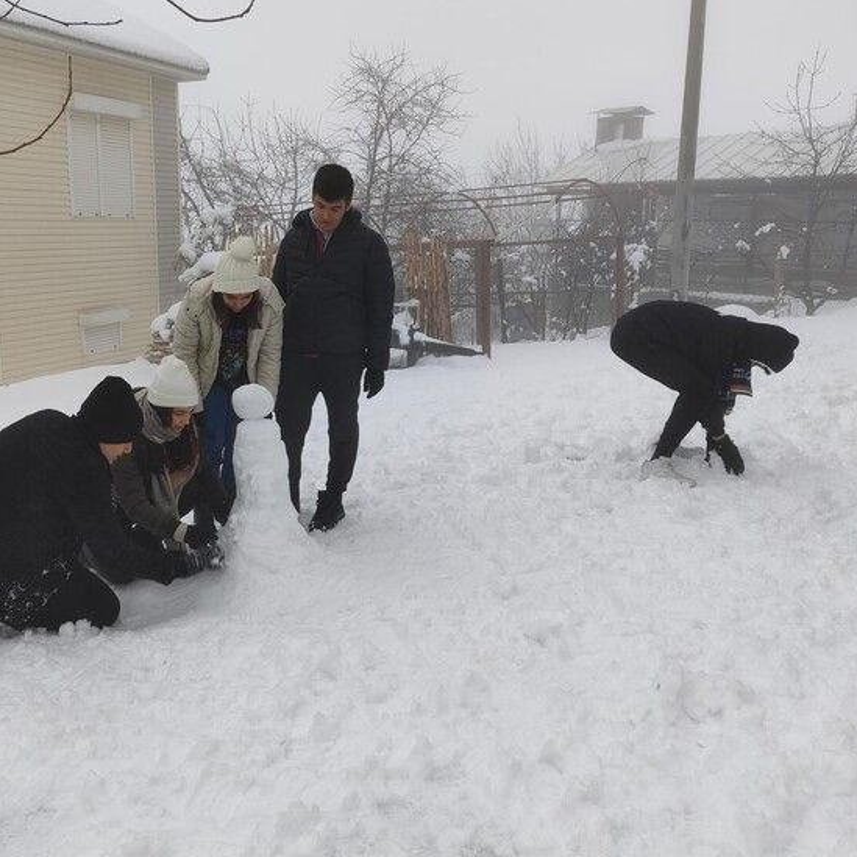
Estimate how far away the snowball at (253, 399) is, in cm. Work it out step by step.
Endpoints: (231, 401), (274, 401)
True size ≈ 19.2 cm
Size in pixels = 274 - 231 = 43 px
Focal length ≈ 820 px
Depth = focal length × true size / size in pixels = 820 × 19.2 / 43 = 366.1 cm
